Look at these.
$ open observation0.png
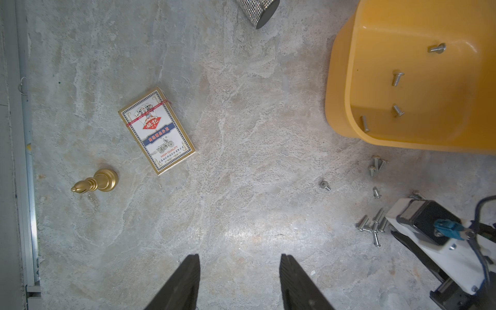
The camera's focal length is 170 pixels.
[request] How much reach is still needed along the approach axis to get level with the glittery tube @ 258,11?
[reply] 18.2 centimetres from the fingertips.
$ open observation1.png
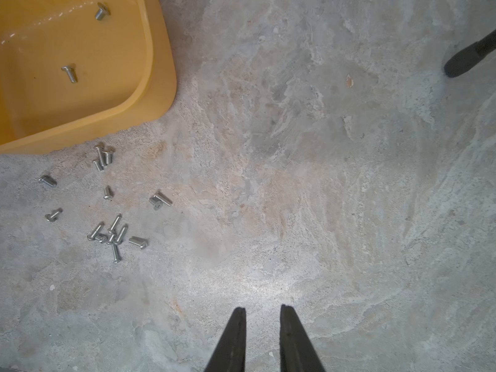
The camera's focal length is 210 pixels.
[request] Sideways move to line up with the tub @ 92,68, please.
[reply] For the tub @ 92,68: 20.5 centimetres left.
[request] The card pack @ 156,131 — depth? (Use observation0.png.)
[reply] It's about 21.5 centimetres away.
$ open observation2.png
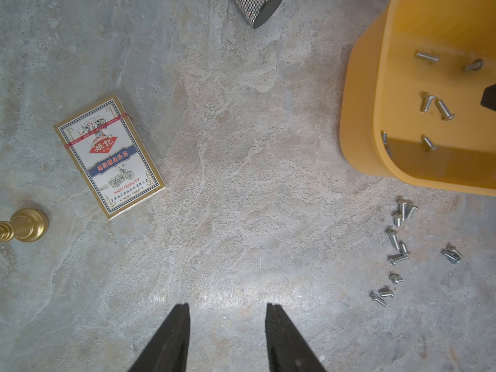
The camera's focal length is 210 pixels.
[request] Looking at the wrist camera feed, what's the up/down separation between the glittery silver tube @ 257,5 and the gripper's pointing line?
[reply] Should be 13.7 centimetres up.
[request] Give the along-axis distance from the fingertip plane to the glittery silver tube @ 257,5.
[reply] The glittery silver tube @ 257,5: 16.4 centimetres.
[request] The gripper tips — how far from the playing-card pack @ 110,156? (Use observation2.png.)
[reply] It measures 15.8 centimetres.
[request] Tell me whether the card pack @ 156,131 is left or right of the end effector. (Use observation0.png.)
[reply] The answer is left.
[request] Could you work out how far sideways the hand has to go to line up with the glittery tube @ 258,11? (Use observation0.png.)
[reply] That's 1.8 centimetres right.
